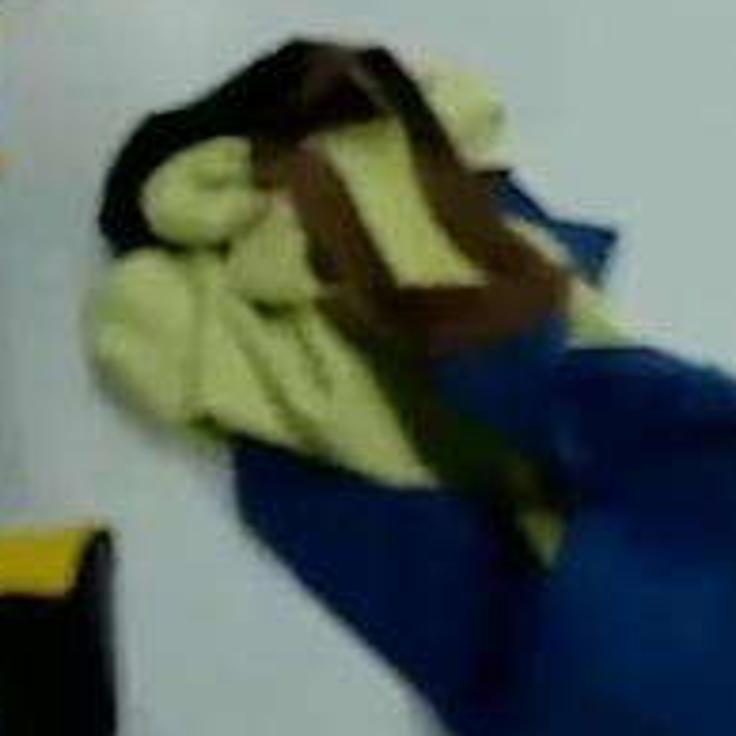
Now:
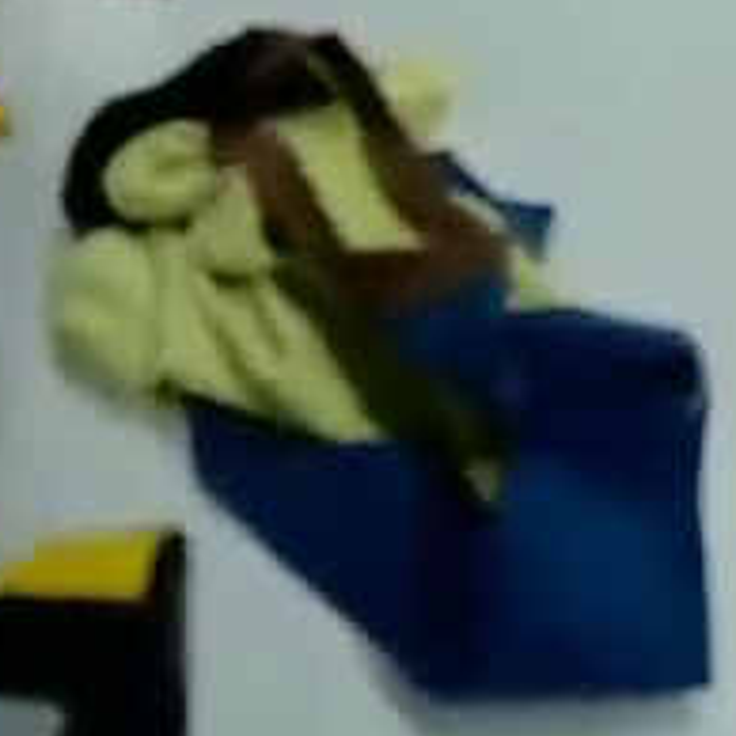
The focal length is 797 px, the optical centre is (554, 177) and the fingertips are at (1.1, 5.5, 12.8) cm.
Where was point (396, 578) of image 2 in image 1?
[449, 635]
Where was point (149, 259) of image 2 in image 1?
[189, 285]
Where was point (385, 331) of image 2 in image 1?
[438, 372]
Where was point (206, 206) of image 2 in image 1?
[249, 230]
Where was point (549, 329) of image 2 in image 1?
[612, 372]
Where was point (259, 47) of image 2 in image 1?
[304, 60]
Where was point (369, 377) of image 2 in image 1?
[421, 418]
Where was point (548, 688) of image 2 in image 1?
out of view
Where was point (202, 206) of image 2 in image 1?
[245, 230]
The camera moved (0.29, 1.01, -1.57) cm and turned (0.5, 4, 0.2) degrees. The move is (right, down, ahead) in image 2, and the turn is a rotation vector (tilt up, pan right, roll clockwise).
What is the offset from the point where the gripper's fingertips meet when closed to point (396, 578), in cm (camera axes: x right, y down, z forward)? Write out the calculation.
Match in image 1: (449, 635)
Lens distortion: too large to triangulate
Estimated depth ≈ 17.8 cm
Right of the camera ≈ -3.9 cm
Down from the camera ≈ 10.0 cm
From the fingertips = (right, down, depth) - fingertips = (-3.9, 10.0, 17.8) - (1.1, 5.5, 12.8) = (-5.0, 4.5, 5.0) cm
Is that point where the fingertips would close? no
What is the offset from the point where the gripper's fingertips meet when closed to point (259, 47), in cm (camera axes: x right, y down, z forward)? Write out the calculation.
Match in image 1: (304, 60)
Lens distortion: too large to triangulate
Estimated depth ≈ 29.1 cm
Right of the camera ≈ -11.4 cm
Down from the camera ≈ -5.1 cm
From the fingertips = (right, down, depth) - fingertips = (-11.4, -5.1, 29.1) - (1.1, 5.5, 12.8) = (-12.5, -10.6, 16.3) cm
Is that point where the fingertips would close? no
